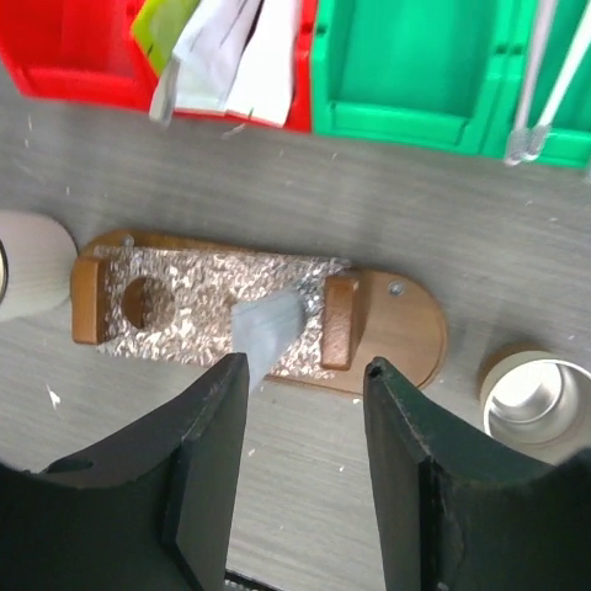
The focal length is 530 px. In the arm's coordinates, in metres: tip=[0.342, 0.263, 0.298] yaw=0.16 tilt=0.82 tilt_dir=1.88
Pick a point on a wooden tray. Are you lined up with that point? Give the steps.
Wooden tray: at (404, 333)
Where the gripper would land if lowered straight down: (354, 311)
Gap right in the picture ≈ 0.031 m
Gap up in the picture ≈ -0.022 m
Picture right, in the arm's axes = (cos(yaw), sin(yaw)) = (cos(0.16), sin(0.16)) = (0.987, 0.159)
Picture up, in the arm's axes = (-sin(yaw), cos(yaw)) = (-0.159, 0.987)
Move = gap right * picture right + gap up * picture up = 0.031 * (0.987, 0.159) + (-0.022) * (-0.159, 0.987) = (0.034, -0.017) m
New position = tip + move = (0.342, 0.263) + (0.034, -0.017) = (0.376, 0.246) m
Distance to move = sqrt(0.034^2 + (-0.017)^2) = 0.038 m
Lined up (within 0.02 m)? 0.038 >= 0.02, so no
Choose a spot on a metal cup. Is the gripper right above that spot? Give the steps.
Metal cup: at (542, 394)
Where the gripper would land if lowered straight down: (354, 311)
Gap right in the picture ≈ 0.138 m
Gap up in the picture ≈ -0.073 m
Picture right, in the arm's axes = (cos(yaw), sin(yaw)) = (cos(0.16), sin(0.16)) = (0.987, 0.159)
Picture up, in the arm's axes = (-sin(yaw), cos(yaw)) = (-0.159, 0.987)
Move = gap right * picture right + gap up * picture up = 0.138 * (0.987, 0.159) + (-0.073) * (-0.159, 0.987) = (0.148, -0.050) m
New position = tip + move = (0.342, 0.263) + (0.148, -0.050) = (0.490, 0.213) m
Distance to move = sqrt(0.148^2 + (-0.050)^2) = 0.156 m
Lined up (within 0.02 m)? 0.156 >= 0.02, so no
